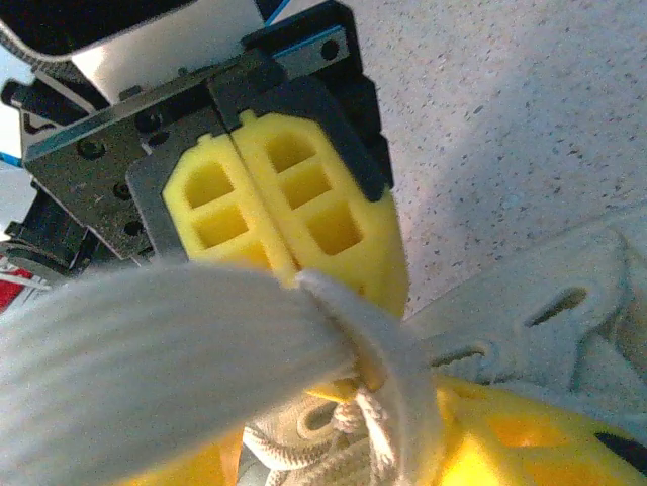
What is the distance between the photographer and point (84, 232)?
1.275 feet

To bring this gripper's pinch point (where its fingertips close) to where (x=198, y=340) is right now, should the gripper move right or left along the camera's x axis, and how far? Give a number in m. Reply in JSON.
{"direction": "left", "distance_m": 0.018}

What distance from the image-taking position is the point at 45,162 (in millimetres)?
100

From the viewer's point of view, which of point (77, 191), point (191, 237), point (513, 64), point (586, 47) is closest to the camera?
point (191, 237)

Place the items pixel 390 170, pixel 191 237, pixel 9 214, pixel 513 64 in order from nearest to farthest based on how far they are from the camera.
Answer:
pixel 191 237, pixel 390 170, pixel 513 64, pixel 9 214

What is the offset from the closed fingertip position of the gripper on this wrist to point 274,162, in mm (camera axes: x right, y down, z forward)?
(-13, -55, 1)

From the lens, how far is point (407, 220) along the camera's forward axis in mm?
220

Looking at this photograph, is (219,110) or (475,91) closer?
(219,110)

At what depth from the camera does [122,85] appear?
0.372 feet

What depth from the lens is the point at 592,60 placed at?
0.18 m

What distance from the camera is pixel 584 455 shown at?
57mm

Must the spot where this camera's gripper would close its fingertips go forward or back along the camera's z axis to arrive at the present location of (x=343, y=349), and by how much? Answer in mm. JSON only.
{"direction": "back", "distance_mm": 24}

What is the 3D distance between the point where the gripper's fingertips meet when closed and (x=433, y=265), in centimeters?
11.9

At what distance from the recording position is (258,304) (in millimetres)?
62

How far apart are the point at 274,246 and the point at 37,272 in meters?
0.39

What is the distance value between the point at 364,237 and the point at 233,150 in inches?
1.49

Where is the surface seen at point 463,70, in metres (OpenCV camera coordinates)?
(0.083, -0.106, 0.237)

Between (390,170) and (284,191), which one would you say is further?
(390,170)

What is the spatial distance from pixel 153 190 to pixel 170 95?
0.03m

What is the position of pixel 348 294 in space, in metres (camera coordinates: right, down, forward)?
(0.004, 0.008, 0.071)

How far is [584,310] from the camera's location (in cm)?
11.3

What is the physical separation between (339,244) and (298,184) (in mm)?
16

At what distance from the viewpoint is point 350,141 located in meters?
0.09

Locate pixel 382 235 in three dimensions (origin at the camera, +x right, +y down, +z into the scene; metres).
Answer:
(0.012, -0.002, 0.082)

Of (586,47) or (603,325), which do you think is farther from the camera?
(586,47)

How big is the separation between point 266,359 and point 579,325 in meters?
0.10

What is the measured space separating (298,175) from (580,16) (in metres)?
0.20
